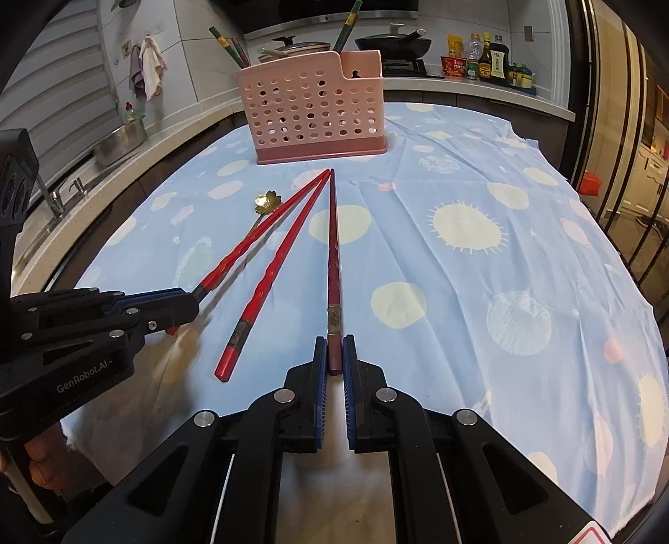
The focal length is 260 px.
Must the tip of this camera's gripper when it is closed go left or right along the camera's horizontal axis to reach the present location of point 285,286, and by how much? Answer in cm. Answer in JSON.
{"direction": "left", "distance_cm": 3.5}

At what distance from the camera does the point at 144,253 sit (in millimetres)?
230

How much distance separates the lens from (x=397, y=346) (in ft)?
0.434

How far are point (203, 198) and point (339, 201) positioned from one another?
0.601 ft

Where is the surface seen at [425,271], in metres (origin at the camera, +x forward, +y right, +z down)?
(0.164, 0.059, -0.006)

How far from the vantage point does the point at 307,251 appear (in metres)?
0.191

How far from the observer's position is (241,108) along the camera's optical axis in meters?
0.737

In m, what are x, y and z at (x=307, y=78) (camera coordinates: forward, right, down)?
(0.236, -0.034, -0.238)

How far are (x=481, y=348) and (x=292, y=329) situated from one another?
4.24 inches

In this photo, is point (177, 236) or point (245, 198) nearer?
point (177, 236)

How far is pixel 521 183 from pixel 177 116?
1.144 meters

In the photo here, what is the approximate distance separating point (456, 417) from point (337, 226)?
0.562 ft

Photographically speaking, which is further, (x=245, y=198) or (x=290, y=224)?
(x=245, y=198)

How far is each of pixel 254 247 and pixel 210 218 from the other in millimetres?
90

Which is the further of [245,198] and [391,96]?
[391,96]

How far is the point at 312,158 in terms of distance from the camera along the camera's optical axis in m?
0.315

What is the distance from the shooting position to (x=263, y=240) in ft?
0.682

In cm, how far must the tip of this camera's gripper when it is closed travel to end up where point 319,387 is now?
4.8

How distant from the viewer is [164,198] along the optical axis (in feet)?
1.053

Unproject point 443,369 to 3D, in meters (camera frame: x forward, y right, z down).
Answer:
(0.119, 0.055, 0.045)

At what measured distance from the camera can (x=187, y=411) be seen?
11.6cm

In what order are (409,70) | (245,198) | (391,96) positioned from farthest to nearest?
(409,70) → (391,96) → (245,198)

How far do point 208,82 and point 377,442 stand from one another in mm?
1227

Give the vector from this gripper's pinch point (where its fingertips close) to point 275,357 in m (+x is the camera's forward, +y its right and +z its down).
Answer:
(0.007, -0.034, 0.005)

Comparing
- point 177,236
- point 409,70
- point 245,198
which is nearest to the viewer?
point 177,236

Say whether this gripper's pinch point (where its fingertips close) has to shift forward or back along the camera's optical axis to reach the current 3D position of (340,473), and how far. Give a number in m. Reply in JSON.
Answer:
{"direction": "back", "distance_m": 0.037}

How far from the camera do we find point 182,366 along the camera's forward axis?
136mm
